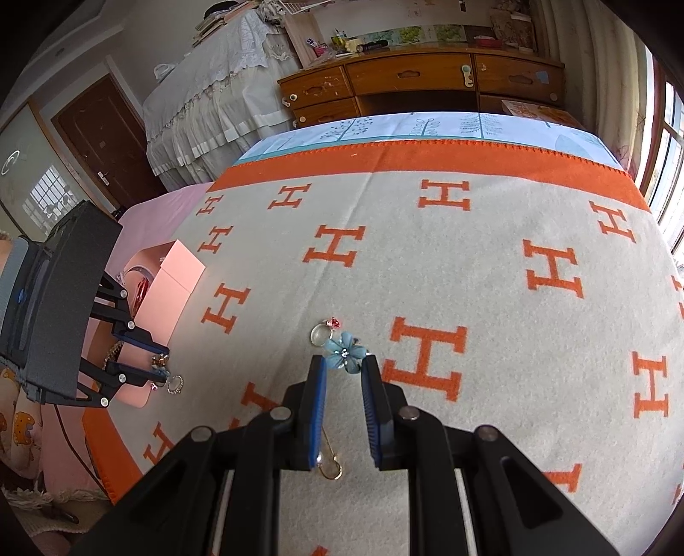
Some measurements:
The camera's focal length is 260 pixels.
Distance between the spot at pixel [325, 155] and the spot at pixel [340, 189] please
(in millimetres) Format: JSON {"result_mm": 103}
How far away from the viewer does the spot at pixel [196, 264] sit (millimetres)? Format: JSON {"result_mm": 252}
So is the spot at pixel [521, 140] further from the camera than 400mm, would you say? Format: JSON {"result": false}
